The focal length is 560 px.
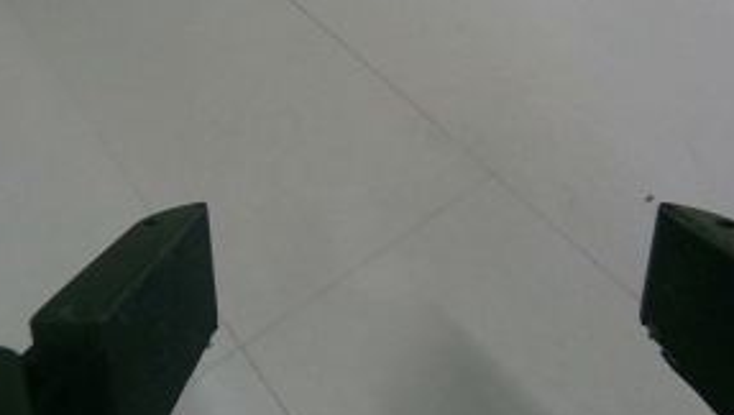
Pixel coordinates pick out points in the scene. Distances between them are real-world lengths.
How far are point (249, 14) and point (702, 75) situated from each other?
177 mm

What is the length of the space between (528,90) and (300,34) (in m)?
0.09

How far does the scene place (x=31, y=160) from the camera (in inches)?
7.28

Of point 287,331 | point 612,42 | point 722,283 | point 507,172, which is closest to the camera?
point 722,283

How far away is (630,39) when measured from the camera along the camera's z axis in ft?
0.70

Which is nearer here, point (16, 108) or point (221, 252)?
point (221, 252)

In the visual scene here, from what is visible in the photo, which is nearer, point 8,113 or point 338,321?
point 338,321

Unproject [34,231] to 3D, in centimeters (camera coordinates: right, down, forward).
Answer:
(-10.1, 0.7, 16.9)

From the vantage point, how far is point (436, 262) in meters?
0.16

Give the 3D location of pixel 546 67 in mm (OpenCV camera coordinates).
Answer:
(67, -52, 206)

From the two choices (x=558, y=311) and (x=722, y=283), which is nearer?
(x=722, y=283)

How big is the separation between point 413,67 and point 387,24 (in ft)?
0.09

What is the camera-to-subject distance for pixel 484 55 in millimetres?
211

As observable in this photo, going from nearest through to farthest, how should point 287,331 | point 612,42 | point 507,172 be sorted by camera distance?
point 287,331 → point 507,172 → point 612,42

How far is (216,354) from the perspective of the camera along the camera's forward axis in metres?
0.15

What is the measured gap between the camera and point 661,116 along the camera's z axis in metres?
0.19

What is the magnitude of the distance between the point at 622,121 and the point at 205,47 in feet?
0.51

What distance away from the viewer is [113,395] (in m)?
0.07

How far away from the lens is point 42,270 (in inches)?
6.38

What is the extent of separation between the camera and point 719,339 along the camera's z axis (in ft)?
0.24

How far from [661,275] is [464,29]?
15.6 cm

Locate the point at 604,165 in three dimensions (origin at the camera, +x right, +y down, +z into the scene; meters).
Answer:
(0.078, -0.014, 0.181)

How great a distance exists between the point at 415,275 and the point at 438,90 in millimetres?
75
